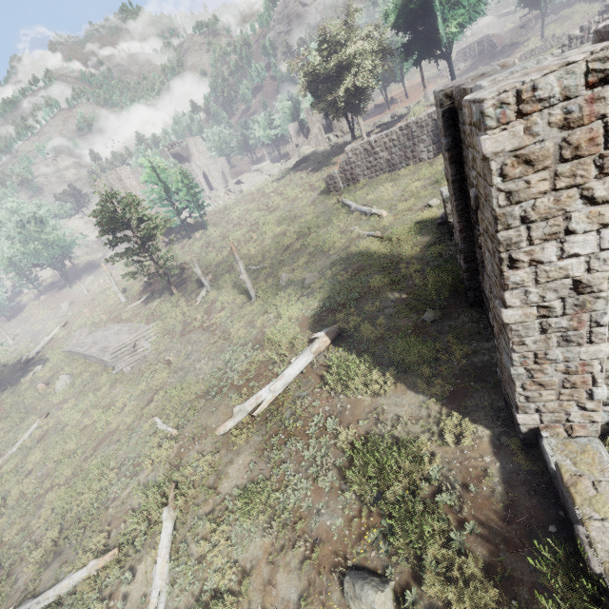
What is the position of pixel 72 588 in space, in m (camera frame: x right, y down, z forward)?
(-6.47, 7.94, 8.51)

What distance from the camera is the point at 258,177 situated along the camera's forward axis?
54.2 meters

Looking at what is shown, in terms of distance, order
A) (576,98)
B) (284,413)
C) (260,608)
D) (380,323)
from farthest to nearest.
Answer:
(380,323) → (284,413) → (260,608) → (576,98)

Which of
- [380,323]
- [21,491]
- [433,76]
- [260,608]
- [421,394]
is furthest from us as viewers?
[433,76]

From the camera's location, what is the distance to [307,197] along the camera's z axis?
28547 mm

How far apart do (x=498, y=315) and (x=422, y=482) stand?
4.11m

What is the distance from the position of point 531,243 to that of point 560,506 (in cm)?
487

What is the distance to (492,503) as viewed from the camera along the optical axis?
6.04 meters

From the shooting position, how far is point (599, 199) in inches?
148

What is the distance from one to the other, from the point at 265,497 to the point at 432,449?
4.50 meters

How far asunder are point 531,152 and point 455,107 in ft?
13.8

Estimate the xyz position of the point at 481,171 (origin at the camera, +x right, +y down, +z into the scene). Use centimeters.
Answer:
(252, -190, 435)

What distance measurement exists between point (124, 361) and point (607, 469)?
2345 cm

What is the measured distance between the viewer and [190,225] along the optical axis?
45250 mm

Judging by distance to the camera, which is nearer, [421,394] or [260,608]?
[260,608]

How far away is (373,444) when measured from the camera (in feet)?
26.2

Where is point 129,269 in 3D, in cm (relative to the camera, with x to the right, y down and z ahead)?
(-2430, -483, 4238)

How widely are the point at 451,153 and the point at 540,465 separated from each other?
735 centimetres

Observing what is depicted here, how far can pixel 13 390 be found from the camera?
27109mm

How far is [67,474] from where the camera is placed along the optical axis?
45.2ft

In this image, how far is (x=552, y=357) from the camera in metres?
5.15

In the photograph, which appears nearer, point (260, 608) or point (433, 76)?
point (260, 608)

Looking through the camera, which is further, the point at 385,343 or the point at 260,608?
the point at 385,343
